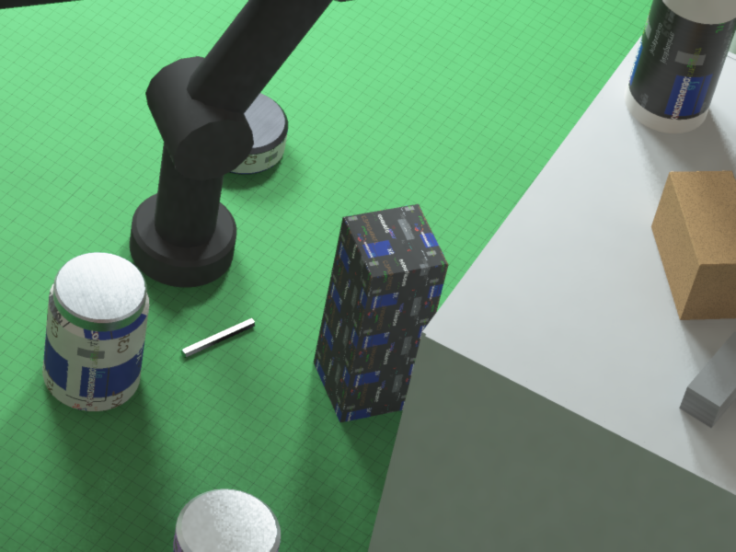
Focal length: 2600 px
depth of the jar located at 96,332
Reply in plain English. -> 2.13 metres.
What's the z-distance of the block located at 713,386 from the camera? Reply in plain English. -> Looks like 1.80 metres.
Tell me which of the box located at 377,309 and the spot at 563,121 is more distant from the lens. Reply in plain English. -> Probably the spot at 563,121.
